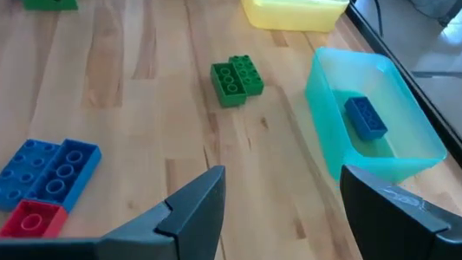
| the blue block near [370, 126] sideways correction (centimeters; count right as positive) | 13.3 |
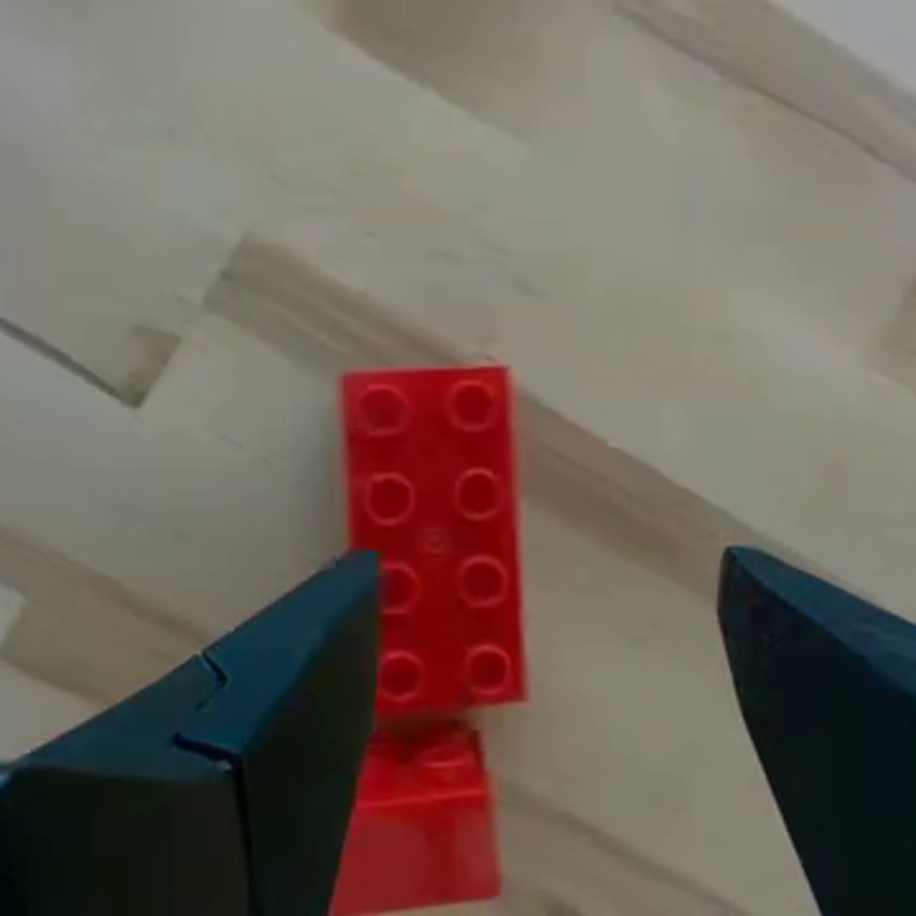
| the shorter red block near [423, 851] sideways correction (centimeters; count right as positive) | -2.3 |
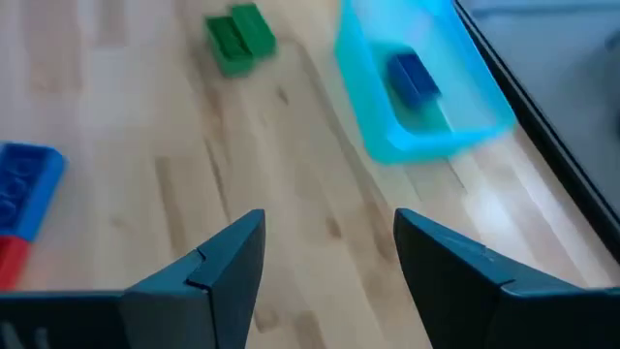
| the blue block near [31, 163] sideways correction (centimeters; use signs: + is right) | -20.3 |
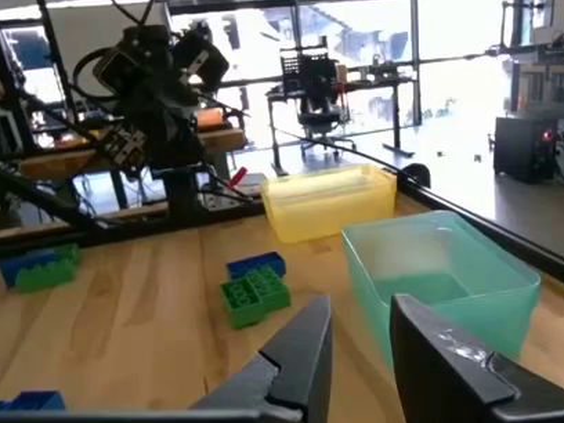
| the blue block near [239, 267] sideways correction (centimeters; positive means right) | -11.5 |
